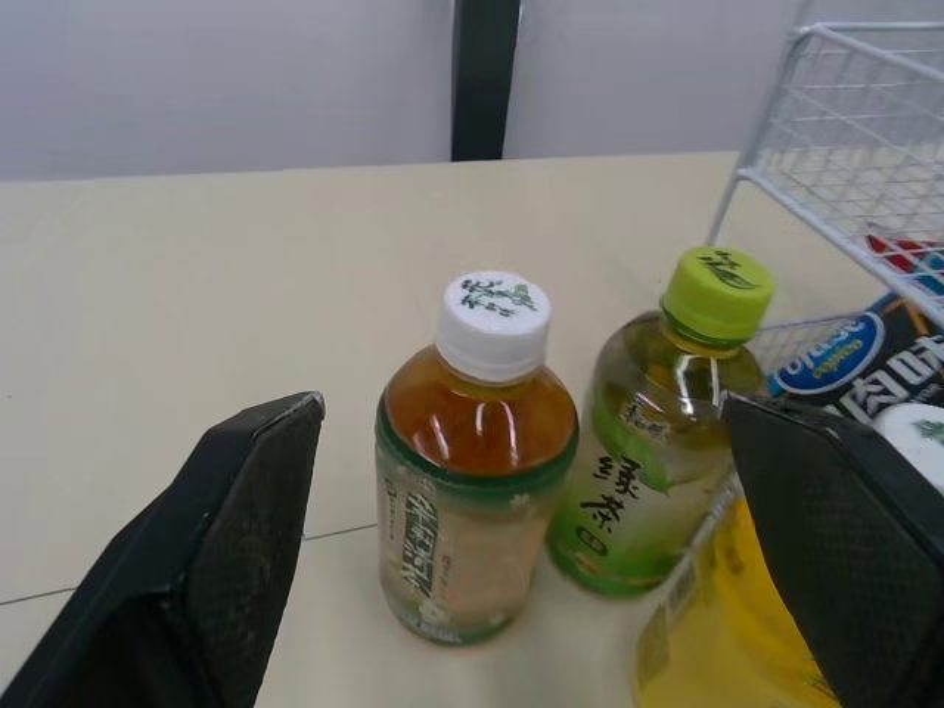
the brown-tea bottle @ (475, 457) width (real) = 6 centimetres
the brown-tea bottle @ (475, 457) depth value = 16 centimetres
